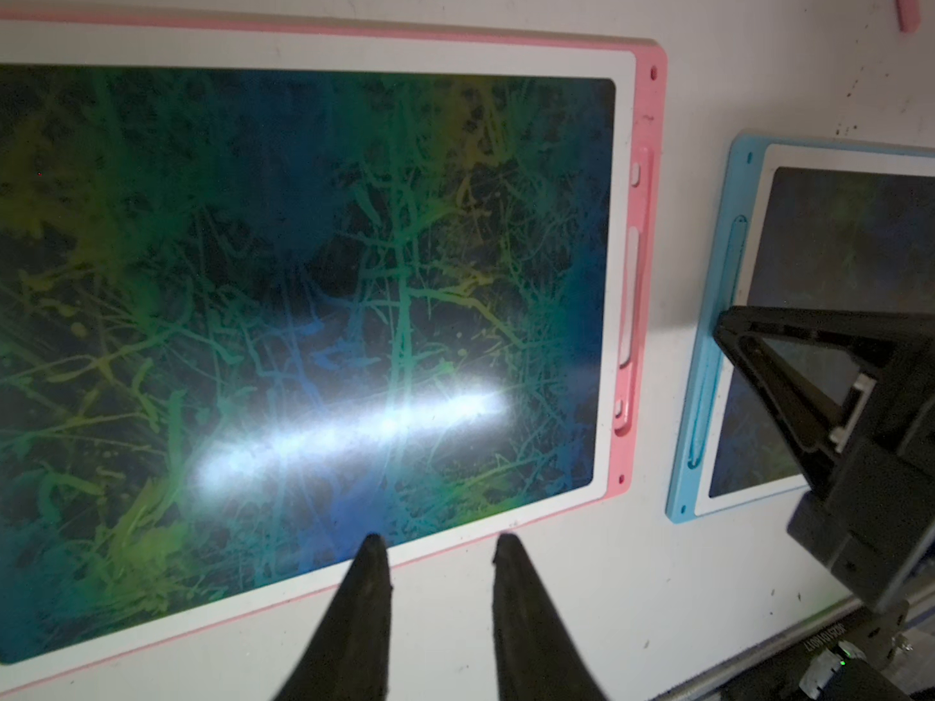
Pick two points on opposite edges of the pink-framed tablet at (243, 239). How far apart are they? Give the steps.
Physical size ≈ 19.4 cm
Opposite edges: (237, 617), (247, 20)
Size in the image = √((247 - 237)² + (617 - 20)²) = 597 px
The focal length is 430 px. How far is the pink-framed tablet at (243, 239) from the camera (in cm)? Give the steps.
Depth = focal length × physical size / size in the image = 430 × 19.4 / 597 = 14.0 cm
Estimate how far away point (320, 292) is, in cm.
14.7
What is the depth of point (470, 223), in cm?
15.9
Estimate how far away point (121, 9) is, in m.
0.11
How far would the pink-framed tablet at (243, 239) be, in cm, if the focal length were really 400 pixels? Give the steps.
Depth = focal length × physical size / size in the image = 400 × 19.4 / 597 = 13.0 cm
